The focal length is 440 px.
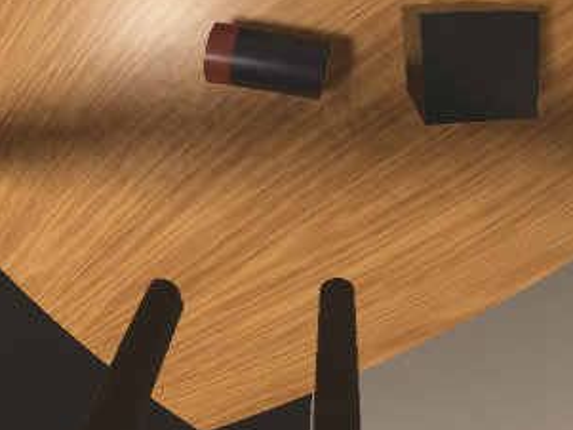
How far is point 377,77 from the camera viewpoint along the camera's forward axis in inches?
9.22

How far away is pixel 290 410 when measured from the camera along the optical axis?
1.715m

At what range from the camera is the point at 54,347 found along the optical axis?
1.714 m

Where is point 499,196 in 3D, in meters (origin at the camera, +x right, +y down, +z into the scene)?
(0.139, -0.011, 0.262)

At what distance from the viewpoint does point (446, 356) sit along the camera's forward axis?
541 mm

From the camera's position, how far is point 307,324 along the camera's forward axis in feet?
1.103

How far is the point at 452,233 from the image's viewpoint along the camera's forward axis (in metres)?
0.280

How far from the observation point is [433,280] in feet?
0.991

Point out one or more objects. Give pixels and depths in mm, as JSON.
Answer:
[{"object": "battery", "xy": [267, 59], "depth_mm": 205}, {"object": "block", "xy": [471, 61], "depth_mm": 167}]

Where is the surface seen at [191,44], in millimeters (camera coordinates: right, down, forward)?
(-56, -97, 237)

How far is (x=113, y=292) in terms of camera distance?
1.130 feet
